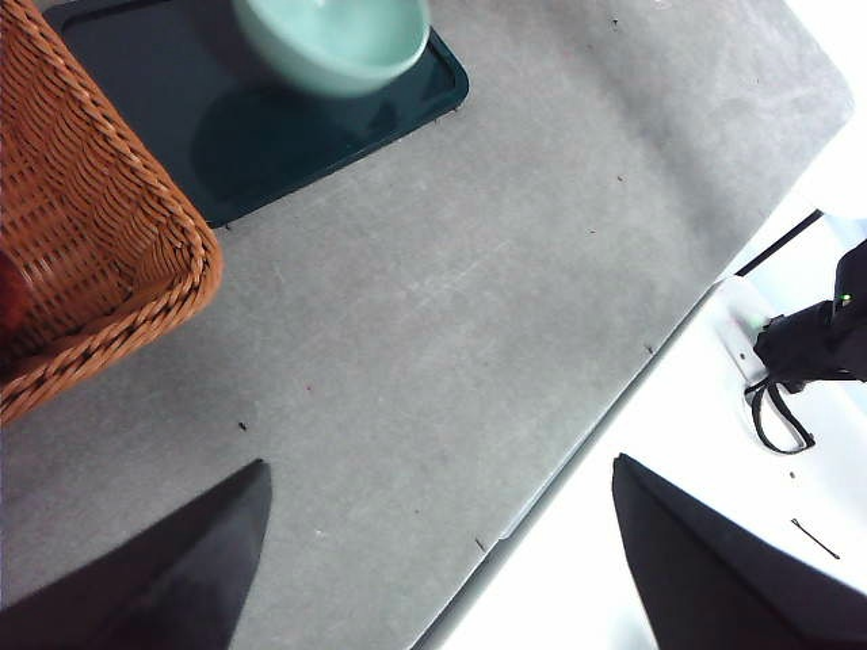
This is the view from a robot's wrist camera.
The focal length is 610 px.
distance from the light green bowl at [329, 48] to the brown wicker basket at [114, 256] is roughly 20.9 centimetres
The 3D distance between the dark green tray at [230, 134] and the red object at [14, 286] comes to 17.2 centimetres.
